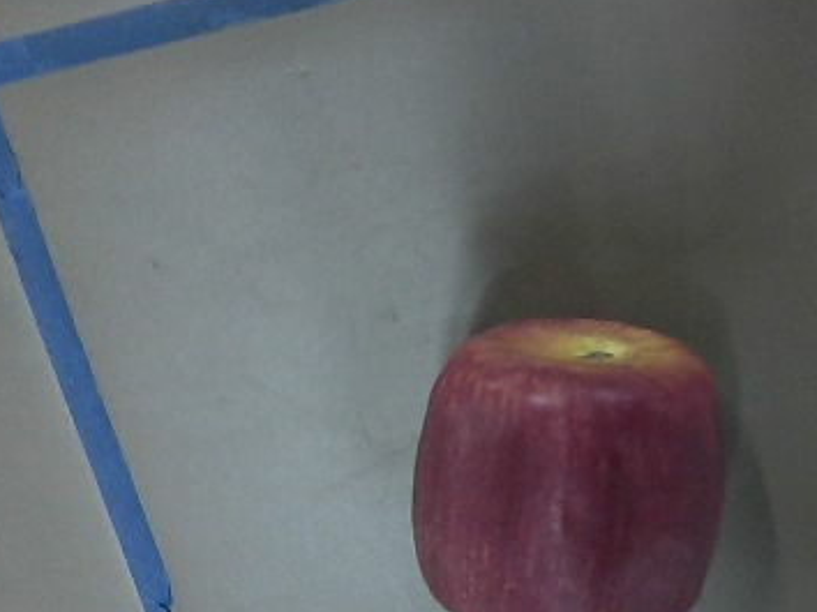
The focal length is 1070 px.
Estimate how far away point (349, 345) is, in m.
0.288
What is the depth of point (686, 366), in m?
0.247
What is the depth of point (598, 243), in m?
0.281
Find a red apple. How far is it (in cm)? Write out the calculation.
Pixel: (571, 442)
Endpoints: (414, 482), (721, 482)
Apparent size = 721 − 414 = 307 px
Real size ≈ 7.1 cm
Distance = focal length × real size ÷ apparent size = 1070 × 7.1 ÷ 307 = 24.7 cm
